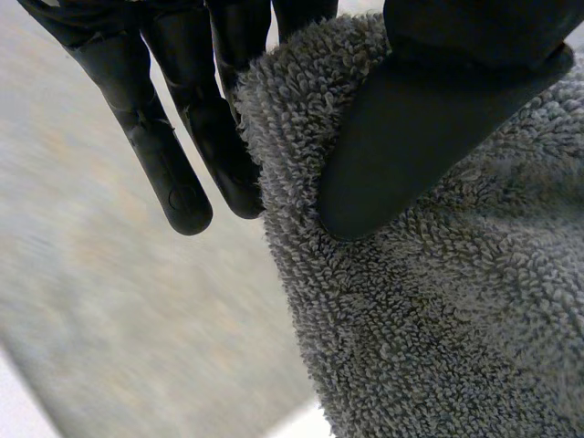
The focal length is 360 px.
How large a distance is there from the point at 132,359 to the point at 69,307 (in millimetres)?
128

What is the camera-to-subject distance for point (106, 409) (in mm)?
558

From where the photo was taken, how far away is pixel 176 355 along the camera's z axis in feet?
1.899

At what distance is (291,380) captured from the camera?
605 mm

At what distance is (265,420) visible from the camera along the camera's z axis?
1.952ft

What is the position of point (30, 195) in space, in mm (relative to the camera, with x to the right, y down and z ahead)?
(-410, -41, 555)

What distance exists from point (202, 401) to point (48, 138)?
490mm

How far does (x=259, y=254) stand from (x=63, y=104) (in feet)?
1.301

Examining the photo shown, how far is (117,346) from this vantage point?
565 mm

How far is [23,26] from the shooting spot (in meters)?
0.563

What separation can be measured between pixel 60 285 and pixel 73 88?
1.035 feet

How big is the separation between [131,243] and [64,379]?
232mm

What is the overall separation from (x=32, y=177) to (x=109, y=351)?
30.0cm

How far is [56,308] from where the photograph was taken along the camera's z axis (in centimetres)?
55.3

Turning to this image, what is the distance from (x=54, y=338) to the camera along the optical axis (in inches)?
21.68

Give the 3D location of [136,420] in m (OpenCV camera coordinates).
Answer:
(-0.249, 0.315, 0.564)

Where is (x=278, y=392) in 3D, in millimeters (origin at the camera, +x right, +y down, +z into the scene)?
(-24, 288, 601)

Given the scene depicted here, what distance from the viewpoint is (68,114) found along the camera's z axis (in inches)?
22.40
